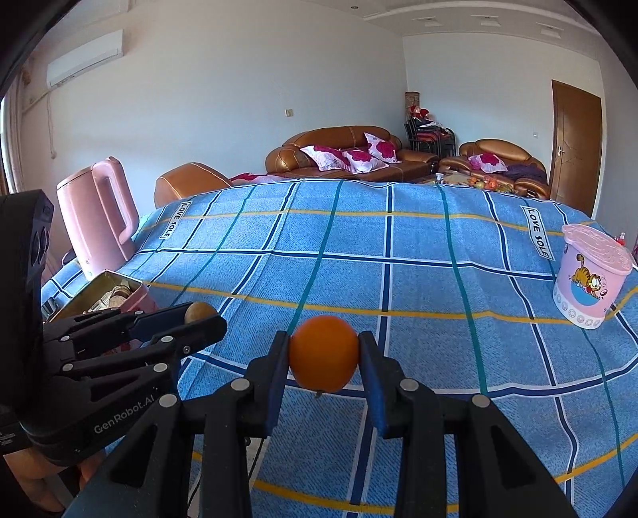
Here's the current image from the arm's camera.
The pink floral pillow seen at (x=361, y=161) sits 229 cm from the camera.
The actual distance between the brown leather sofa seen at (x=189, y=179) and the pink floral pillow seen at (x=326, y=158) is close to 140 cm.
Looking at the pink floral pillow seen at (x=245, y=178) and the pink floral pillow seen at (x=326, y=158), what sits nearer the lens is the pink floral pillow seen at (x=245, y=178).
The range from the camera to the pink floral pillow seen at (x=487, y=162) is 231 cm.
